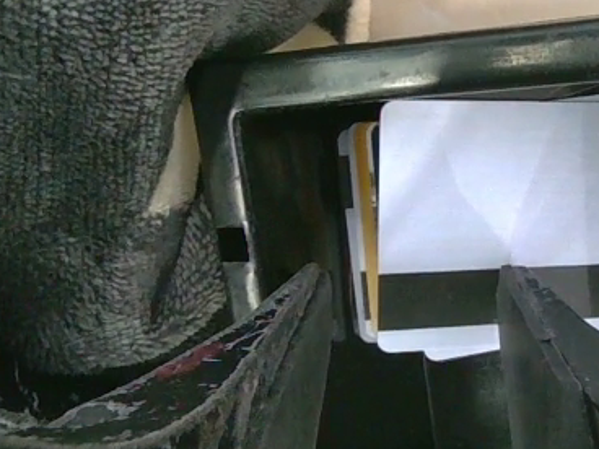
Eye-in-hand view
Give the depth of the black open-topped box seen at (x=593, y=38) relative to the camera. Measure in cm. -> 10.3 centimeters
Checking: how far is the spot at pixel (x=297, y=415) from my camera right now, in cm? -> 11.5 centimeters
How far is the spot at pixel (x=464, y=186) from me, looking through this camera, in cm? -> 13.8 centimeters
I want to know how far the spot at pixel (x=74, y=389) is from the camera. Measure in cm. -> 14.3 centimeters
